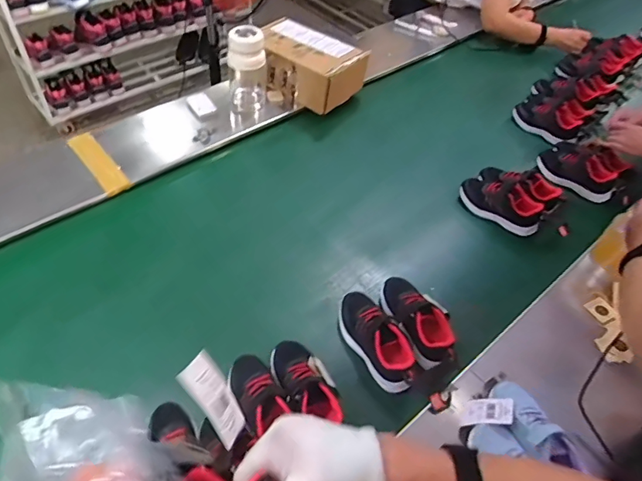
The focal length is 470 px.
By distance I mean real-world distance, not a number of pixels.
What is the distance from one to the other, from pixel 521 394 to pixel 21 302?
98.9 centimetres

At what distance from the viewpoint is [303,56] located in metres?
1.280

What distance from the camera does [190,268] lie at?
122.2cm

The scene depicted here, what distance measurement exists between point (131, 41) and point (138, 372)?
159.5cm

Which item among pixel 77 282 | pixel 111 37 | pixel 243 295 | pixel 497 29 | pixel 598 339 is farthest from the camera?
pixel 111 37

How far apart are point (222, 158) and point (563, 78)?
111.0cm

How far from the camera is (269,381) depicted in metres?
0.732

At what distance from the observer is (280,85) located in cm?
131.6

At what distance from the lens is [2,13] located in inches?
64.75

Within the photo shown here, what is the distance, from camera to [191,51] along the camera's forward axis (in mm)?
2353

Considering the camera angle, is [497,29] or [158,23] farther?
[158,23]

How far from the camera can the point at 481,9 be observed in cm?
174.0

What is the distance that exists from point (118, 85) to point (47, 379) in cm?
156.9

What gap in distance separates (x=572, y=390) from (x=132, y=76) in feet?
7.040

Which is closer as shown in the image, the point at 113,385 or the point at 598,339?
the point at 598,339

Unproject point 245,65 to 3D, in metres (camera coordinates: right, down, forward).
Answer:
(-0.197, -0.455, 1.183)

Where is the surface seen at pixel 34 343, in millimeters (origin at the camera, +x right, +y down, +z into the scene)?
(-630, 226, 1003)

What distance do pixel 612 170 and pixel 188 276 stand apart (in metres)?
1.094

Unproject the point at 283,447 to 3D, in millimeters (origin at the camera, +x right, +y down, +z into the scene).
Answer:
(-30, 162, 373)

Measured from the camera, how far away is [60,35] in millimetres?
1830

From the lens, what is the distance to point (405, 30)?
5.618 ft

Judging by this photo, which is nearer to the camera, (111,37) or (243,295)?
(243,295)

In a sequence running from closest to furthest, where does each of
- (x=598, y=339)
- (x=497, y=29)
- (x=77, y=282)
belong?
1. (x=598, y=339)
2. (x=77, y=282)
3. (x=497, y=29)
